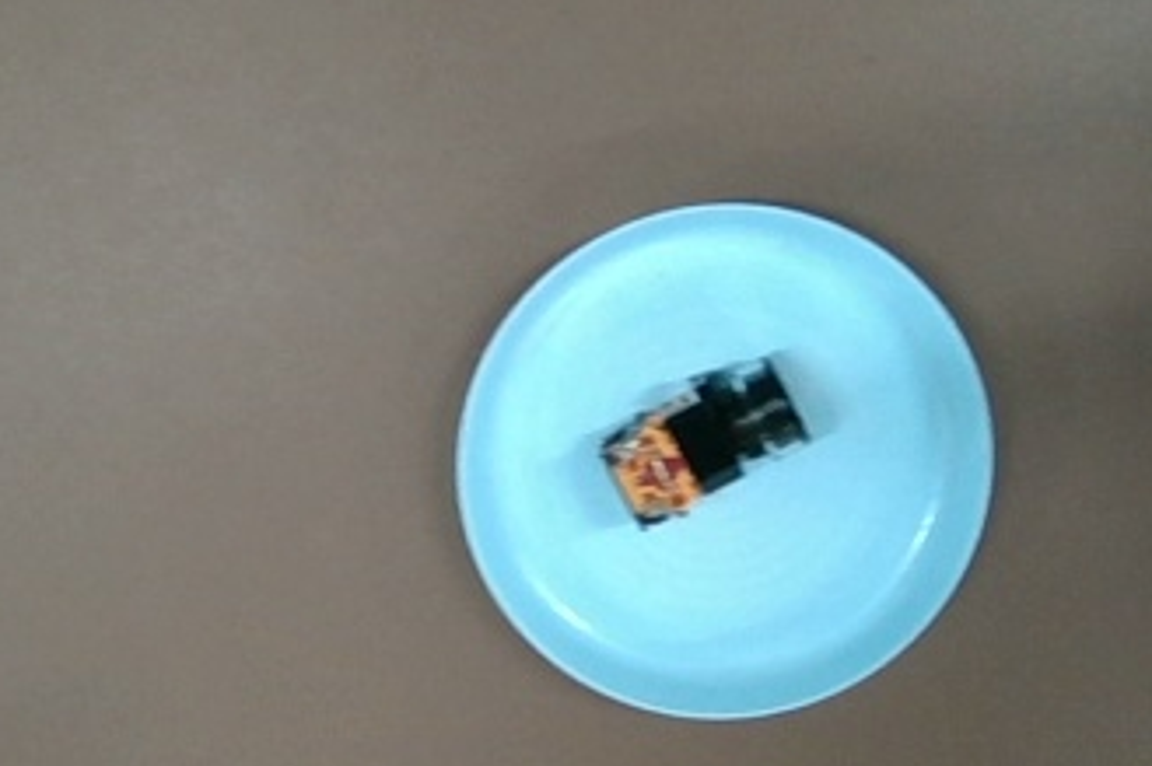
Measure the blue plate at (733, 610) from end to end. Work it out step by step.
True size ≈ 18.6 cm
Endpoints: (538, 649), (912, 276)
Size in the image = √((912 − 538)² + (649 − 276)²) = 528 px
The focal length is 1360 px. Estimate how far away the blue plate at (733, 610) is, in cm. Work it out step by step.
Distance from the camera = focal length × true size / size in the image = 1360 × 18.6 / 528 = 47.9 cm
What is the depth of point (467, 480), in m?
0.49
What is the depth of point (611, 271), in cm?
47.4
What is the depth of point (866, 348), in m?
0.47
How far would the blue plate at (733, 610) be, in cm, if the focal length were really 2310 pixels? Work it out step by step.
Distance from the camera = focal length × true size / size in the image = 2310 × 18.6 / 528 = 81.4 cm
